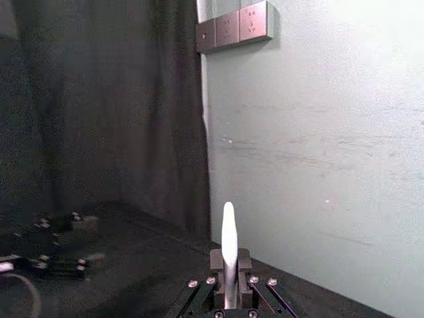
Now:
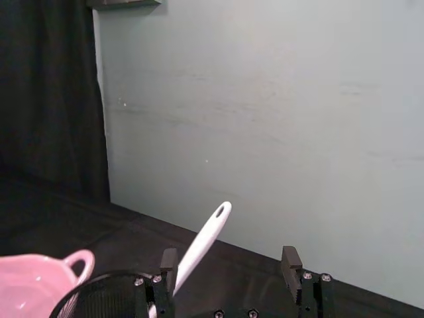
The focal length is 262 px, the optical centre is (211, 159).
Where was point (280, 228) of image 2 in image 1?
out of view
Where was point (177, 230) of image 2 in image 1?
[328, 294]
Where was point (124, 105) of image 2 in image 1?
[230, 141]
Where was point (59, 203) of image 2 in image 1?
[183, 247]
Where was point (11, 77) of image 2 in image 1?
[132, 121]
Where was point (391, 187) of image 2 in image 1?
out of view
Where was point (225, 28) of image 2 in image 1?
[351, 54]
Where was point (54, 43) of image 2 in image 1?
[168, 87]
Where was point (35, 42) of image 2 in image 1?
[153, 88]
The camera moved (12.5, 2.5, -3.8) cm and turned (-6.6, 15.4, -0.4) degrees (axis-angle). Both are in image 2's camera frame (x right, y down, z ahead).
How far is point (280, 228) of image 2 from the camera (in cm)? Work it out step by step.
Match in image 1: out of view, so can't triangulate
Depth ≈ 74.6 cm
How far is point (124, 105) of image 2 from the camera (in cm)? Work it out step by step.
Match in image 1: (230, 141)
Lens distortion: small
Corrected for the turn = (230, 141) rotated by (6.6, -15.4, 0.4) degrees = (159, 109)
Disparity in x = 159 − 124 = 35 px
Pixels from centre = 159 − 211 = -52 px
Depth = (focal length × move right − pixels from centre × move ahead) / disparity = (262 × 12.5 − (-52) × (-3.8)) / 35 = (3275 − 197.6) / 35 = 3077.4 / 35 = 87.9 cm
